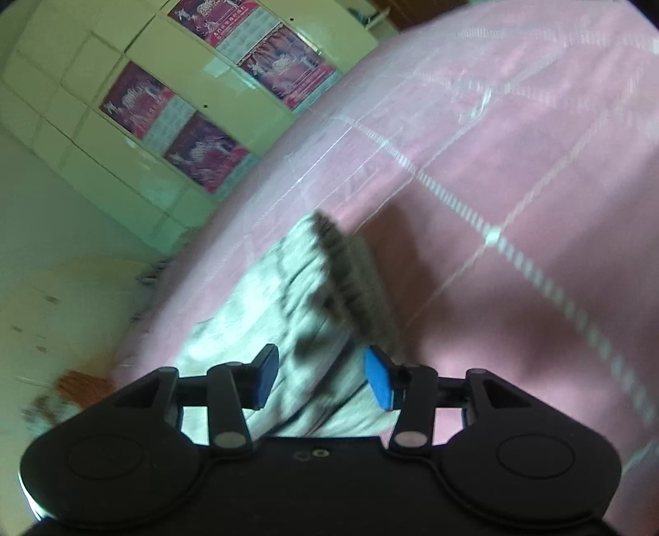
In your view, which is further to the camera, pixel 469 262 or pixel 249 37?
pixel 249 37

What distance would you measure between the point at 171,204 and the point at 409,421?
212.8 cm

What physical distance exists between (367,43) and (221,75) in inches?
35.37

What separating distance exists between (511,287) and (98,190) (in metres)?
2.334

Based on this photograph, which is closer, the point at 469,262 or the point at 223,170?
the point at 469,262

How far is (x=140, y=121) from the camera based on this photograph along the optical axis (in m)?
1.455

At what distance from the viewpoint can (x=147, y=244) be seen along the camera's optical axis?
1874 millimetres

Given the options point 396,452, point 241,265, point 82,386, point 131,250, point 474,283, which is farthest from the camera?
point 131,250

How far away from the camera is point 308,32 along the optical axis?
52.93 inches

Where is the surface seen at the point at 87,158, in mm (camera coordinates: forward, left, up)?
(1463, 1662, 877)

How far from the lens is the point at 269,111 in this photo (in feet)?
5.305

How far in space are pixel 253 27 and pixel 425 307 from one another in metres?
1.944

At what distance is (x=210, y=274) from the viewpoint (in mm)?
725

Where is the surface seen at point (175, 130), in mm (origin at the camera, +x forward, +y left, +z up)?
(1560, 980, 979)

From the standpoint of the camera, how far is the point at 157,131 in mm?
1529

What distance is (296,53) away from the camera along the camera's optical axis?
1420 millimetres

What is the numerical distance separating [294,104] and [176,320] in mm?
1456

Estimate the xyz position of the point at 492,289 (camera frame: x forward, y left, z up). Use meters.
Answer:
(0.170, -0.097, -0.001)

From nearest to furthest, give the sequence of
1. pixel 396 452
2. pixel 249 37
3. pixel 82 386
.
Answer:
pixel 396 452 → pixel 82 386 → pixel 249 37

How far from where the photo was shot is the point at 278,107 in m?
1.613

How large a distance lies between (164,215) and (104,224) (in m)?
0.484

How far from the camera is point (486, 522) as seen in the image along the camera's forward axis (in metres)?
0.036

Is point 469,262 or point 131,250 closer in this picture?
point 469,262
